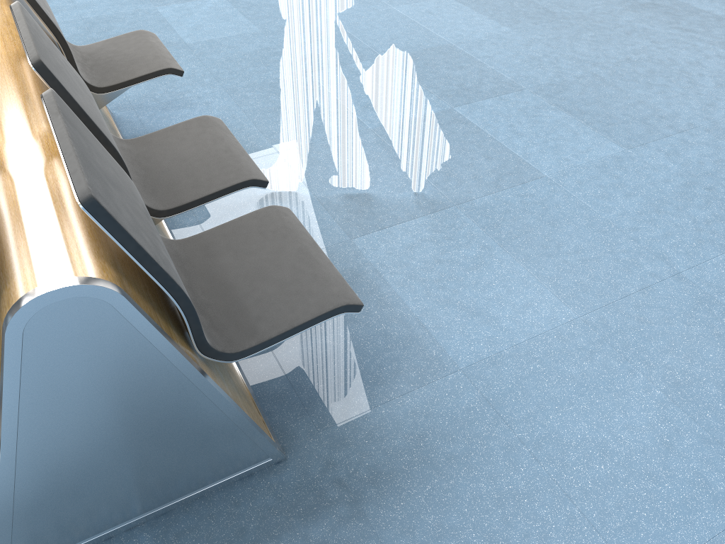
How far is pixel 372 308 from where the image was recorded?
2.16 meters

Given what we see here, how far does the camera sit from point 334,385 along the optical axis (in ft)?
6.26

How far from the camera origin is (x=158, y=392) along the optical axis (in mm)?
1338

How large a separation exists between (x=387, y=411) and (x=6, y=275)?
3.55 feet

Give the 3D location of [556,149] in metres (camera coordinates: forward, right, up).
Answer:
(2.98, 0.92, 0.58)

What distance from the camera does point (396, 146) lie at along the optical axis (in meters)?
2.55

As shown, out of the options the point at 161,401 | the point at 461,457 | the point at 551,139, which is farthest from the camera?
the point at 551,139

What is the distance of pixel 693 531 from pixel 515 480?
44 centimetres

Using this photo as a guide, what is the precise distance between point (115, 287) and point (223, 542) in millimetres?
762

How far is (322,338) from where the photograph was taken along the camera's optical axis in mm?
2052

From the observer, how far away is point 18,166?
4.44ft

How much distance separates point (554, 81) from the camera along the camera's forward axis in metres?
3.55

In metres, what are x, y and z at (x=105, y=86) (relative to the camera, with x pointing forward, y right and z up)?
(2.57, -1.05, 0.76)

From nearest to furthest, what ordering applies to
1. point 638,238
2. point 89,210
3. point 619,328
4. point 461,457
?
point 89,210 → point 461,457 → point 619,328 → point 638,238

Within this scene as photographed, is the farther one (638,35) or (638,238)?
(638,35)

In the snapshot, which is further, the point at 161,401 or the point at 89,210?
the point at 161,401

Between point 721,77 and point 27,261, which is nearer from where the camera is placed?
point 27,261

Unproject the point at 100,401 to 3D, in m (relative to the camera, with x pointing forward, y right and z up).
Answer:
(1.27, -0.53, -0.26)

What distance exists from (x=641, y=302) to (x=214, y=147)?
1580mm

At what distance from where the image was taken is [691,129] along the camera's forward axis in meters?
3.15

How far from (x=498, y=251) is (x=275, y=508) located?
129cm

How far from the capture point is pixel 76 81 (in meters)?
1.88

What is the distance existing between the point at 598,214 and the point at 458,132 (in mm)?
844
